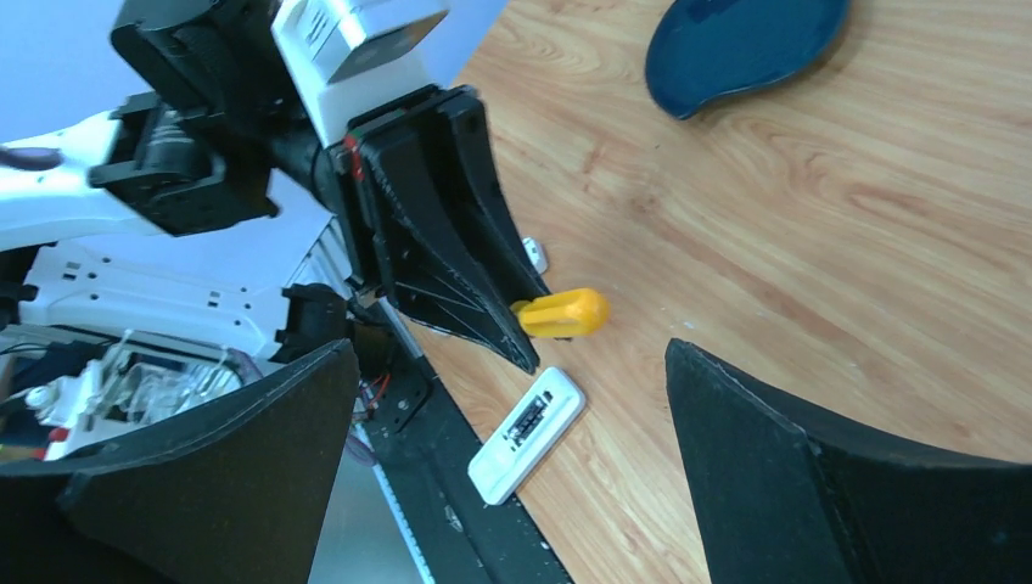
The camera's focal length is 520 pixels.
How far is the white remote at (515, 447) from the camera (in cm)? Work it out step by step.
True size ≈ 13.2 cm
Edge pixels: (479, 492), (570, 381)
Apparent size = √((570 - 479)² + (492 - 381)²) = 144 px
Distance = focal length · true size / apparent size = 520 · 13.2 / 144 = 47.7 cm
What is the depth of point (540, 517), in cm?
44.4
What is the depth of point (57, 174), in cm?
29.3
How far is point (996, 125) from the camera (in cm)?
33.4
